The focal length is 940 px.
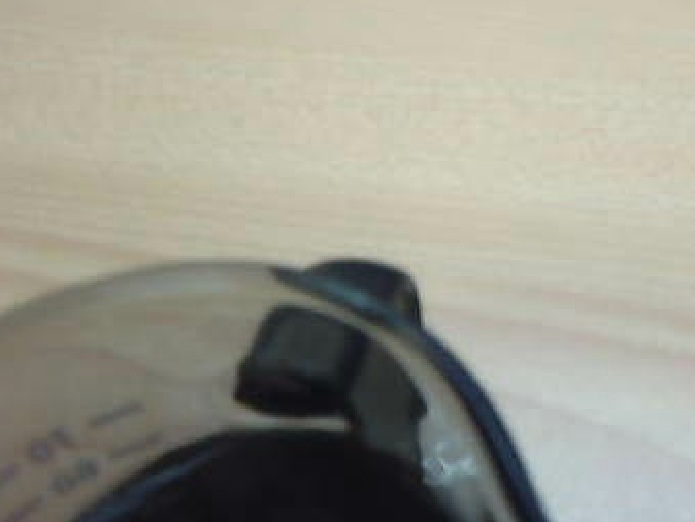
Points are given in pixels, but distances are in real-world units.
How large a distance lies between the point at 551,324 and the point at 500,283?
0.041ft

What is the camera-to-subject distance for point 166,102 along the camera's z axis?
0.209m

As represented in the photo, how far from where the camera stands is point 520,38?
7.94 inches

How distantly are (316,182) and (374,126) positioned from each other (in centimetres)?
1.8

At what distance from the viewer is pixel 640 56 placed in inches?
7.46

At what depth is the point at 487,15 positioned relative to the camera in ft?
0.687

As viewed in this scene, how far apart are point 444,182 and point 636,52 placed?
54 millimetres

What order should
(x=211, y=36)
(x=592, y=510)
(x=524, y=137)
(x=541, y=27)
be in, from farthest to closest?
(x=211, y=36)
(x=541, y=27)
(x=524, y=137)
(x=592, y=510)

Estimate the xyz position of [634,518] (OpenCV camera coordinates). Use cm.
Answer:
(3.8, 3.4, 12.5)

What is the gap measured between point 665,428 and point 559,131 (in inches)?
2.68

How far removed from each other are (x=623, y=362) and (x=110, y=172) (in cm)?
11.0

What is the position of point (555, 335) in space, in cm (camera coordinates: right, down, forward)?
(3.3, 1.2, 14.7)

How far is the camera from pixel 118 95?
0.214m

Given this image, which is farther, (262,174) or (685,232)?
(262,174)

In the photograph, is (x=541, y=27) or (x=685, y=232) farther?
(x=541, y=27)

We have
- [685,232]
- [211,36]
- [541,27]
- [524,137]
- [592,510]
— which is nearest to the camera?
[592,510]

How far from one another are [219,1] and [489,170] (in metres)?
0.096

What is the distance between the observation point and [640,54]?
19.0cm

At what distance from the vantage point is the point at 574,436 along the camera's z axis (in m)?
0.135

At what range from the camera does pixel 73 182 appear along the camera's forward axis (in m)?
0.196

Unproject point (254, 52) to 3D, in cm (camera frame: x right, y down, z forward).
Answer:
(-2.1, -4.8, 21.6)

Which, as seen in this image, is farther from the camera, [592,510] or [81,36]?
[81,36]

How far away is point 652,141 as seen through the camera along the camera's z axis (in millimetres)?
172
